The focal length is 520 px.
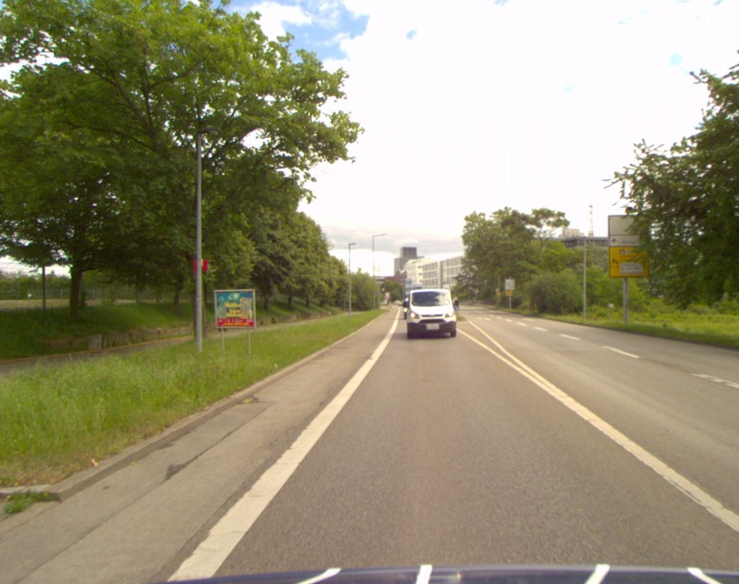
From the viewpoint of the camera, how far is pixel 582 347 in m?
16.4

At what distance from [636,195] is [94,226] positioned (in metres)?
23.0

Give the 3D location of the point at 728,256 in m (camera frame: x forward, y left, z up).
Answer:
(22.93, -17.11, 1.68)

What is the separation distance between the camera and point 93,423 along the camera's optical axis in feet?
19.6

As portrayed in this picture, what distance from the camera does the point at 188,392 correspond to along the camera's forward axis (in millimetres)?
8727

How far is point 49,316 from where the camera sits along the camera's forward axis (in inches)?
888

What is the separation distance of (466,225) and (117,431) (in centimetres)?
7205

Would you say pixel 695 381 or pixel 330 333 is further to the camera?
pixel 330 333

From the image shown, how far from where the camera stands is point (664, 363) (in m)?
12.3

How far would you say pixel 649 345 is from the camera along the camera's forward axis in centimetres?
1692

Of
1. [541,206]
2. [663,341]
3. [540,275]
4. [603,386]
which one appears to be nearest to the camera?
[603,386]

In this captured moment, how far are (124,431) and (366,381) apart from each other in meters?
5.50

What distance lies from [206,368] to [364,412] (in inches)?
182

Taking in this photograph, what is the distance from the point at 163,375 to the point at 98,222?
12.7 meters

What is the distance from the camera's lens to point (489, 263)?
71455 millimetres

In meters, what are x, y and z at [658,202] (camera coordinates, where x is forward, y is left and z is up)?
(23.11, -13.67, 4.18)

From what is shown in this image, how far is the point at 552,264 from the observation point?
180 feet

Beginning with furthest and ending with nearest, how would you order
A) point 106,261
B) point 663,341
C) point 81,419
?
point 106,261 → point 663,341 → point 81,419

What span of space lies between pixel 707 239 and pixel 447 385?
65.6 feet

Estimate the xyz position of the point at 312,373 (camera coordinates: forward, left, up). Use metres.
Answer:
(12.37, 1.22, -1.91)

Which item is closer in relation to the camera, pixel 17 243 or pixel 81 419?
pixel 81 419

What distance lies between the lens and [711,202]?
1935 cm

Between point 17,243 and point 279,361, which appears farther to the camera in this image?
point 17,243
